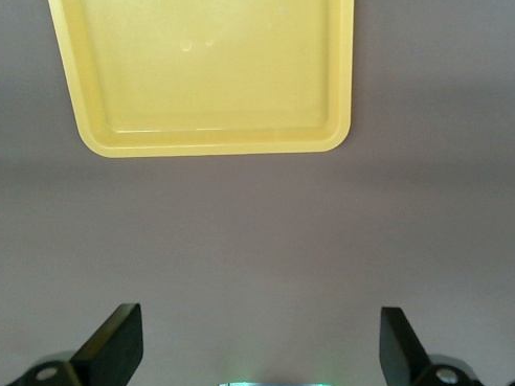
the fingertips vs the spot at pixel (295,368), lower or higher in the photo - Higher.
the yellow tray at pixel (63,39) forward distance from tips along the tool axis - 314 mm.
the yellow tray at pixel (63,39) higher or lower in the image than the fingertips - Higher.
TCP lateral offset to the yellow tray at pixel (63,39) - Left by 244 mm.
